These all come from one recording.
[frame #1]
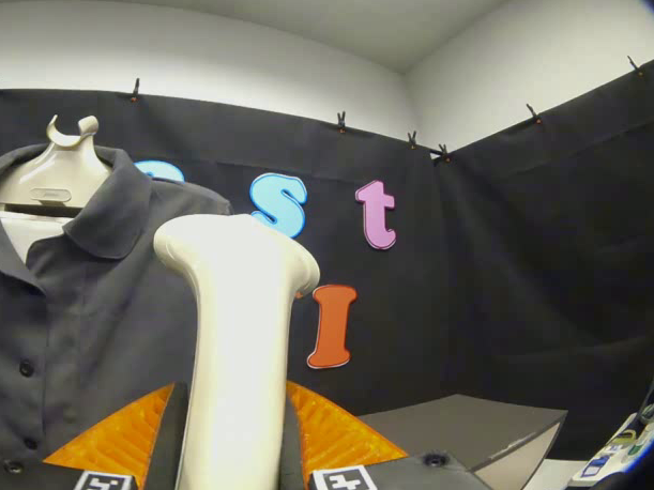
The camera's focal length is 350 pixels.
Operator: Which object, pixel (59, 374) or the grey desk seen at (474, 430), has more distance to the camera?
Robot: It's the grey desk seen at (474, 430).
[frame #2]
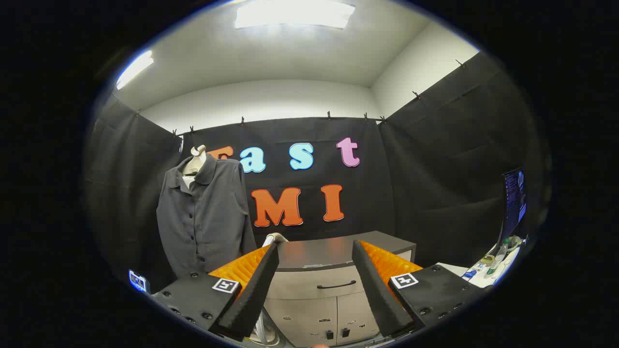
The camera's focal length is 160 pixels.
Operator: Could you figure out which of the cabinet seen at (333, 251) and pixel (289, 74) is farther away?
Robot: Pixel (289, 74).
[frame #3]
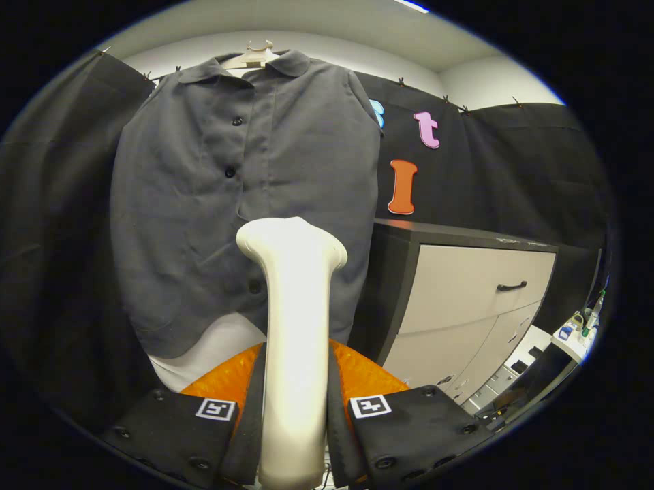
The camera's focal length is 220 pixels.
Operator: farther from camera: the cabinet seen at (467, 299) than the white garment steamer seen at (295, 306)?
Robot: Yes
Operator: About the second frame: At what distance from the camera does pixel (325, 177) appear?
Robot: Somewhere near 1323 mm.
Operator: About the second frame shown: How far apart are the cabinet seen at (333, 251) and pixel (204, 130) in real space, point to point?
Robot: Best guess: 1782 mm.
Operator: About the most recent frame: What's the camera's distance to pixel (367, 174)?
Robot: It's about 312 mm away.
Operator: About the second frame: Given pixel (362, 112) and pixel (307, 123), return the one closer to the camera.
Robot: Pixel (307, 123) is nearer.
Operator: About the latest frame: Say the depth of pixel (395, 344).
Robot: Approximately 308 mm.
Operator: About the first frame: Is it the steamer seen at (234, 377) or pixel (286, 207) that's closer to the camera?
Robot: Going with the steamer seen at (234, 377).
